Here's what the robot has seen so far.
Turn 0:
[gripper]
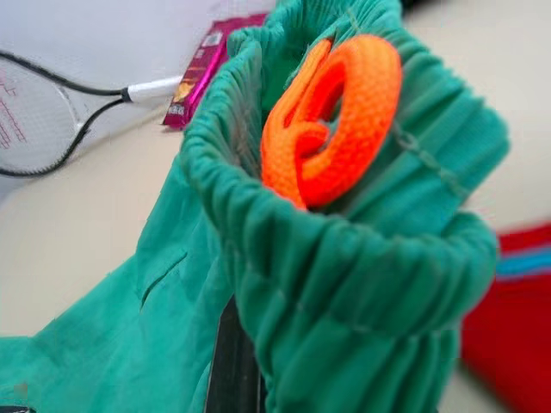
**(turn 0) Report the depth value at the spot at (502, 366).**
That's 12.9 cm.

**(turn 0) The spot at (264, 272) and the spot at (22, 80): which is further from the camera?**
The spot at (22, 80) is further.

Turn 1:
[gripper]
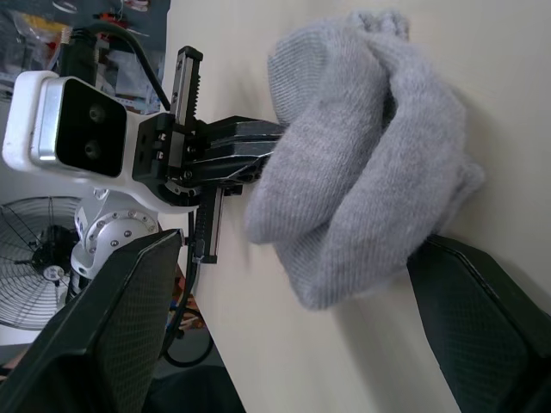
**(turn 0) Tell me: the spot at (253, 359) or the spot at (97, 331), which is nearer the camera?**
The spot at (253, 359), I think.

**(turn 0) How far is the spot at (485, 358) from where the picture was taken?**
Estimated at 13.3 cm.

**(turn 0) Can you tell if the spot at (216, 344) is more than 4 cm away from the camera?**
yes

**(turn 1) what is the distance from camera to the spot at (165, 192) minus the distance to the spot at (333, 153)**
My estimate is 11.4 cm.

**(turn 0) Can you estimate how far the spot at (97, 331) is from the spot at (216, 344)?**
About 19.5 cm apart.

